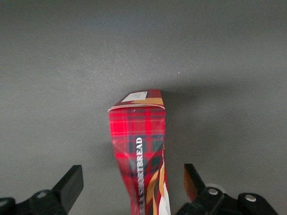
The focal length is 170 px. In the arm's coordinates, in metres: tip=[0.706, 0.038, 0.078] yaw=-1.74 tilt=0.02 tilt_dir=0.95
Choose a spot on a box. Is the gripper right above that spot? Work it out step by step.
Box: pixel (138, 130)
Spot straight below the gripper: (131, 165)
Offset right in the picture ≈ 0.008 m
Offset up in the picture ≈ 0.041 m
Picture right, in the arm's axes = (cos(yaw), sin(yaw)) = (cos(-1.74), sin(-1.74)) = (-0.168, -0.986)
Picture up, in the arm's axes = (-sin(yaw), cos(yaw)) = (0.986, -0.168)
Move = offset right · picture right + offset up · picture up = 0.008 · (-0.168, -0.986) + 0.041 · (0.986, -0.168) = (0.039, -0.015) m
New position = tip + move = (0.706, 0.038) + (0.039, -0.015) = (0.745, 0.023) m
Length of the move = √(0.039² + (-0.015)²) = 0.042 m
Lined up (within 0.02 m)? 0.042 ≥ 0.02, so no
